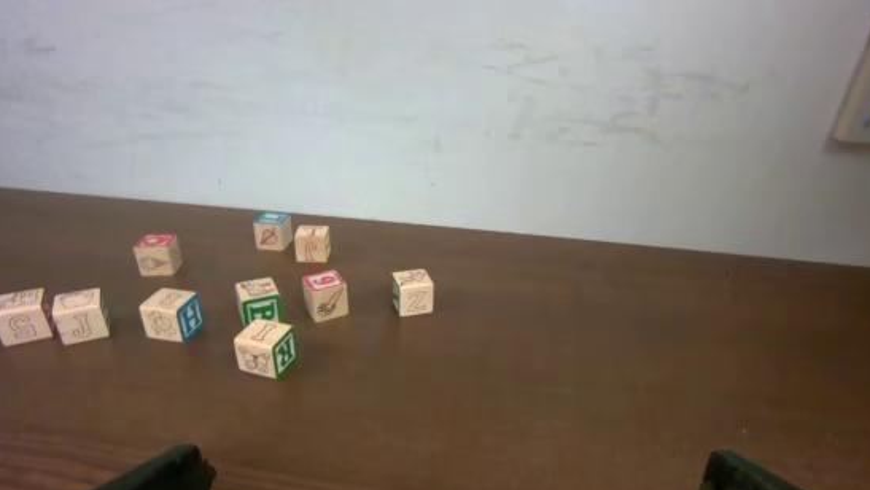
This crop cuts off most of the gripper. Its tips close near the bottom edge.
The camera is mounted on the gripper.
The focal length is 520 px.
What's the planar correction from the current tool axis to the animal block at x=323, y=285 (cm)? The gripper should go 10.9 centimeters left and 10.9 centimeters down.
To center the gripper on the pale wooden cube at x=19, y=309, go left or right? Left for the pale wooden cube at x=19, y=309.
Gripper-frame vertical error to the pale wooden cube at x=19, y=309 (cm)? Go 10.4 centimeters down.
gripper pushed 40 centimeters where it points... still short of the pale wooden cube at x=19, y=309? no
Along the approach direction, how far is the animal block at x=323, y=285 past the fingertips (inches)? Looks like 12.6 inches.
